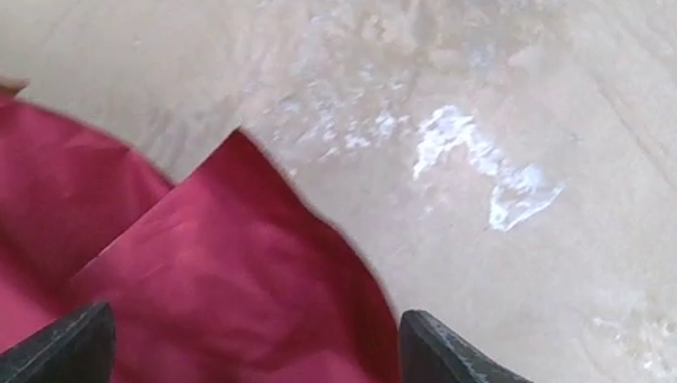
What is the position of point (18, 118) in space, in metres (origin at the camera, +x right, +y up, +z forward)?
(-0.096, 0.022, 0.196)

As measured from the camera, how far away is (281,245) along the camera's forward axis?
0.669 feet

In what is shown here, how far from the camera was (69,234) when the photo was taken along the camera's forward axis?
0.674 feet

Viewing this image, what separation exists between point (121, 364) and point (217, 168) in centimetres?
6.2

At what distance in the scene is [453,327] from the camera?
0.862 feet

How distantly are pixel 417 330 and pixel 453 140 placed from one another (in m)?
0.159

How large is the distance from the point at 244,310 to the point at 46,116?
0.278ft

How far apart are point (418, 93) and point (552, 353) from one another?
0.114m

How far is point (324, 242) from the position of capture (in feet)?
0.644

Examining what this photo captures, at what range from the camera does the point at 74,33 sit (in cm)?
28.9

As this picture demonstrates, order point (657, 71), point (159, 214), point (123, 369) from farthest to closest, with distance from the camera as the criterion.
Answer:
point (657, 71) → point (159, 214) → point (123, 369)

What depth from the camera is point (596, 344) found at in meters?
0.261

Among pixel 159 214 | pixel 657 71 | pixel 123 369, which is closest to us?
pixel 123 369

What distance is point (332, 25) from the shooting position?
0.289 m

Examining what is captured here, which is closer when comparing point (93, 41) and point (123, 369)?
point (123, 369)

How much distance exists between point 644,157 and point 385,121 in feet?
0.337

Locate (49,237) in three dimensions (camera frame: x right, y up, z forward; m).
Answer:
(-0.089, -0.014, 0.202)

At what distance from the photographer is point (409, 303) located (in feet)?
0.868

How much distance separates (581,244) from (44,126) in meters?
0.200

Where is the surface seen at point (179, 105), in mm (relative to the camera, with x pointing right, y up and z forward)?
(-67, 36, 282)

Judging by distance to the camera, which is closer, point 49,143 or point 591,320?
point 49,143

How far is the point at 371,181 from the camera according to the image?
0.275 metres

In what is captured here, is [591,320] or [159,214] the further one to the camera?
[591,320]
